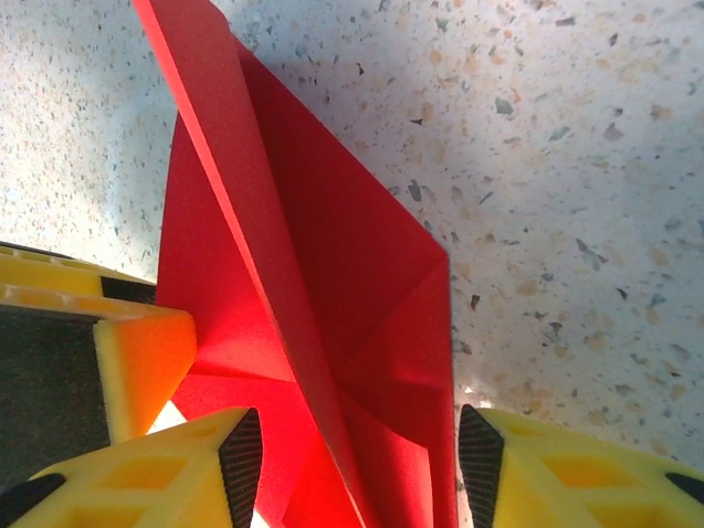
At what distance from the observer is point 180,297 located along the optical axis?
13.2 cm

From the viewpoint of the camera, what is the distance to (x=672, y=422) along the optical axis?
7.9 centimetres

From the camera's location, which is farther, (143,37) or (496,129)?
(143,37)

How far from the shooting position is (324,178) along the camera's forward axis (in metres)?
0.114

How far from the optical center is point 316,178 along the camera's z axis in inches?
4.53

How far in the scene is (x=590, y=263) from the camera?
8.3 cm

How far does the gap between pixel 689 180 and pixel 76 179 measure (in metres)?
0.245

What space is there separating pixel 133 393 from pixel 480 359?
0.081 meters

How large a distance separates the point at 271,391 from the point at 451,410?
5.4 cm

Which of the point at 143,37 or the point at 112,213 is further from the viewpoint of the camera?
the point at 112,213

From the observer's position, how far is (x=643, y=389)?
0.081m

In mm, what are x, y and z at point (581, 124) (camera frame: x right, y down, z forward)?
(43, -26, 81)

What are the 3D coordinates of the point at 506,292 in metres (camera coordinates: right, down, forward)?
(0.034, 0.006, 0.094)

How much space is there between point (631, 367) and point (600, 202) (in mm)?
32

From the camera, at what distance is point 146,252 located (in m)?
0.185

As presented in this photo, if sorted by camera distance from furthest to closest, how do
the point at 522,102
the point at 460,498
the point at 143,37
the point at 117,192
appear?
the point at 117,192 > the point at 143,37 > the point at 460,498 > the point at 522,102

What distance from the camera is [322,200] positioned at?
4.51 inches

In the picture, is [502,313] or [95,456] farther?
[502,313]

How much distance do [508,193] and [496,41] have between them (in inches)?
1.22

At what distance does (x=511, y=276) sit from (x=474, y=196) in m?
0.019

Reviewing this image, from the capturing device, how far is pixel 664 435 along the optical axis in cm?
8.0

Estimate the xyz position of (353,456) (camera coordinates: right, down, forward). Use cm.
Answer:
(0.0, 5.3, 11.8)

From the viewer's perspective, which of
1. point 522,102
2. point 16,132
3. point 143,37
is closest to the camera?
point 522,102
